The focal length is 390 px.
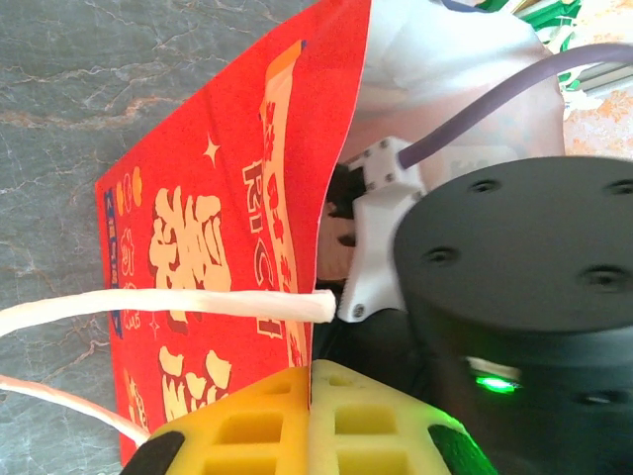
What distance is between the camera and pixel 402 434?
2.47 inches

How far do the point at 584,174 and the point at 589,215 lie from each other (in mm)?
15

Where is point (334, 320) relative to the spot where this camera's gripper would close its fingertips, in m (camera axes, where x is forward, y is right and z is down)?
(0.074, 0.009, 0.000)

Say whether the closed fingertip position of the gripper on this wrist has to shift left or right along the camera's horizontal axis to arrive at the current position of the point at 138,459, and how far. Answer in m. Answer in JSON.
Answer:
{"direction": "left", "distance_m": 0.026}

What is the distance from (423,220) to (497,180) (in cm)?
2.1

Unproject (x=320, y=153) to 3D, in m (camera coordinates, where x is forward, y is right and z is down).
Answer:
(0.082, 0.002, -0.018)

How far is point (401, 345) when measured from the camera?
0.498 ft

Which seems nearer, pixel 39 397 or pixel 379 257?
pixel 379 257

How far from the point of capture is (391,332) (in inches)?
6.26

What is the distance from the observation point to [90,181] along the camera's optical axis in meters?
0.284

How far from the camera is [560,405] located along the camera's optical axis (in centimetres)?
6.0

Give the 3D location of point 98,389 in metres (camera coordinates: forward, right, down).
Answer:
(0.275, -0.152, 0.108)

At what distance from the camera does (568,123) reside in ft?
2.353

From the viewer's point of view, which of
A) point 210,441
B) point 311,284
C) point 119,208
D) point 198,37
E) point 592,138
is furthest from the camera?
point 592,138

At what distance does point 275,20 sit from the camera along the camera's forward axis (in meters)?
0.407

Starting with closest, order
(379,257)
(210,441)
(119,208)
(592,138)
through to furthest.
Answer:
(210,441), (379,257), (119,208), (592,138)

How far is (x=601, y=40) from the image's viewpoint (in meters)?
0.612

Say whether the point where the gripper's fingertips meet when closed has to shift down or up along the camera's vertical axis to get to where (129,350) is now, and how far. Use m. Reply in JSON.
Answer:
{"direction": "down", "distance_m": 0.035}

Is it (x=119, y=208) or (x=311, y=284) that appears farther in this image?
(x=119, y=208)

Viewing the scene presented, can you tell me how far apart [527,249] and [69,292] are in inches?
11.42

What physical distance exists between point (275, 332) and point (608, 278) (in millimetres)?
82

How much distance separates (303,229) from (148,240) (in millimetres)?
141

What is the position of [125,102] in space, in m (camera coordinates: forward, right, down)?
(0.305, -0.147, -0.107)

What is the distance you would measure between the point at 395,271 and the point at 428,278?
1.0 cm

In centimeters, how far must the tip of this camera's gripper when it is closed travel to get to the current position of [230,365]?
5.4

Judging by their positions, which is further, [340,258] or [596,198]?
[340,258]

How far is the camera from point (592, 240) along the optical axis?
0.068 m
